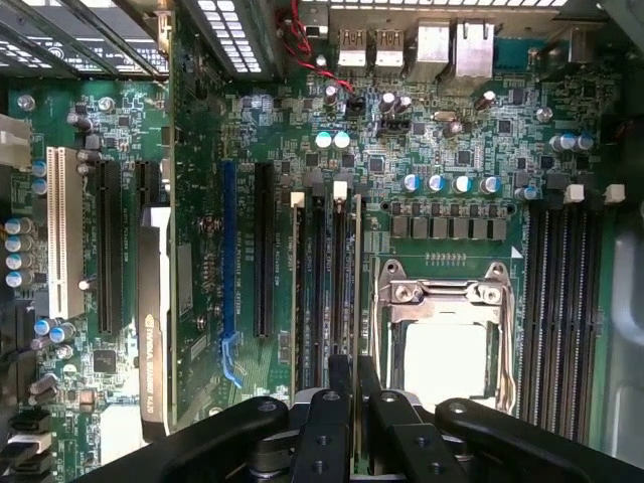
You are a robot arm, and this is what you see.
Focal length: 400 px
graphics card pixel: column 151, row 322
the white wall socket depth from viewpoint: no white wall socket in view
